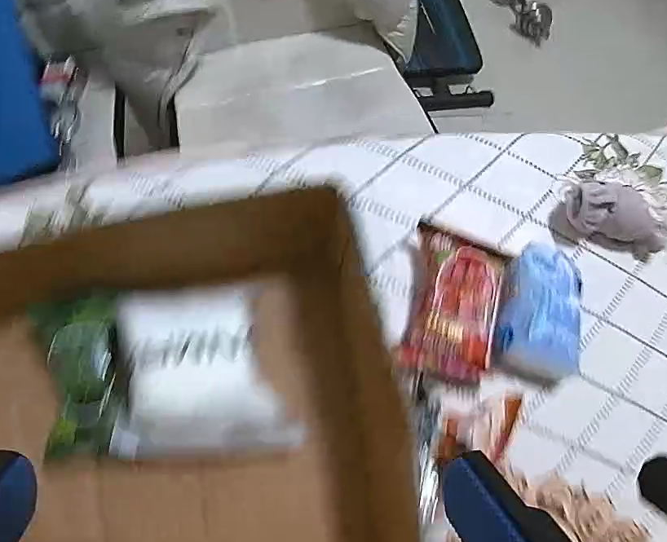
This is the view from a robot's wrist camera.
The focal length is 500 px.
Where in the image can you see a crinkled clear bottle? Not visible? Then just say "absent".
absent

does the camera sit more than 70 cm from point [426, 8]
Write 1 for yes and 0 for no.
1

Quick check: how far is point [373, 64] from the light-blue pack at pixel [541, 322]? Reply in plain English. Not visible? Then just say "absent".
approx 63.8 cm

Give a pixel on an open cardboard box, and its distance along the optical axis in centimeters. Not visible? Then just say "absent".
[341, 407], 34.8 cm

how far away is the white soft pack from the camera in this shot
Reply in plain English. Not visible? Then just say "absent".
Around 29.3 cm.

